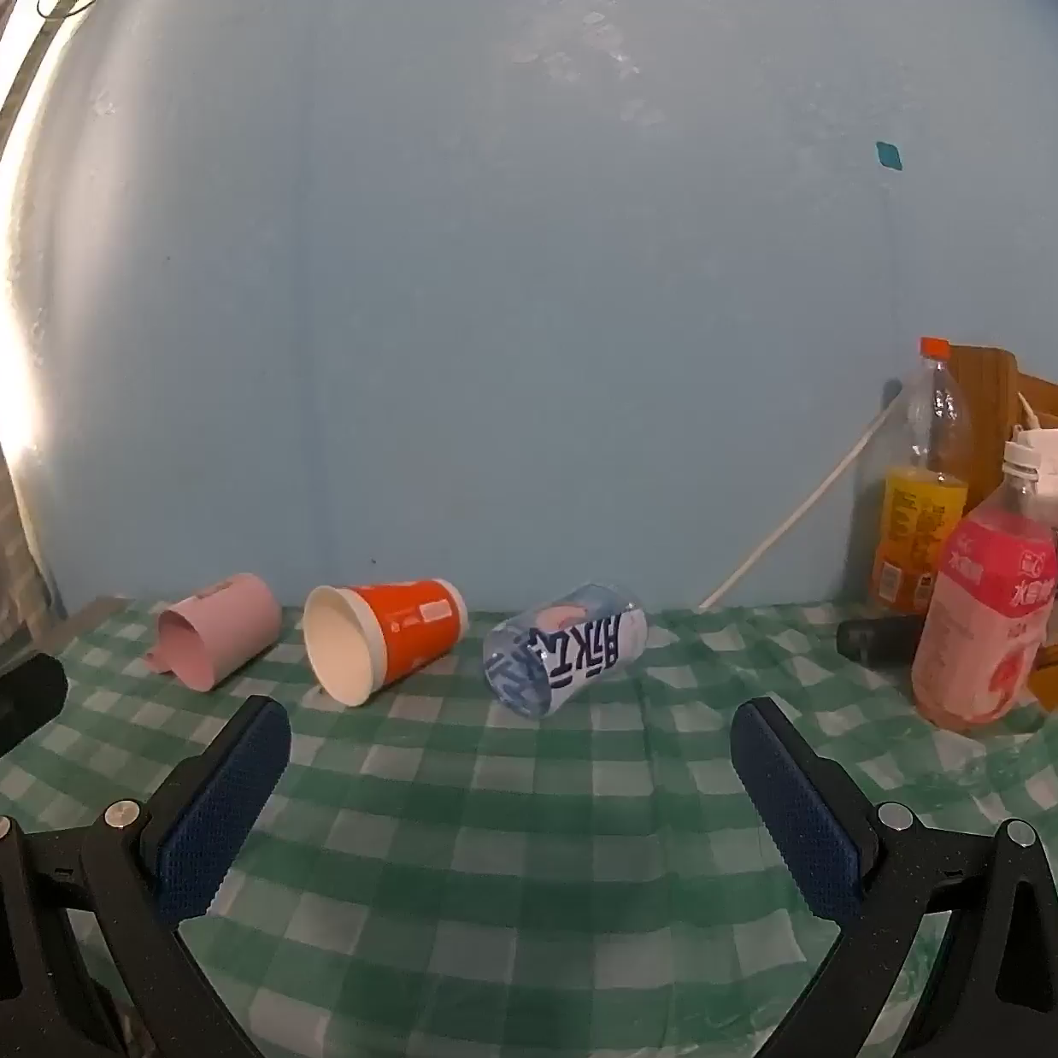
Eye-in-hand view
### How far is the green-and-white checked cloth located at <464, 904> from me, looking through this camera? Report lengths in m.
0.206 meters

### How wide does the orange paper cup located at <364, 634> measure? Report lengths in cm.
7.0 centimeters

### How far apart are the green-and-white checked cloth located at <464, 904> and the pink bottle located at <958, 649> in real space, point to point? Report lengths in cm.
33.5 centimeters

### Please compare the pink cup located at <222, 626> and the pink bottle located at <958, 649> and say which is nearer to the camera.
the pink bottle

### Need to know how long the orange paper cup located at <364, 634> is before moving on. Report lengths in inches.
4.8 inches

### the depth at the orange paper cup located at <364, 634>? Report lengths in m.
0.333 meters

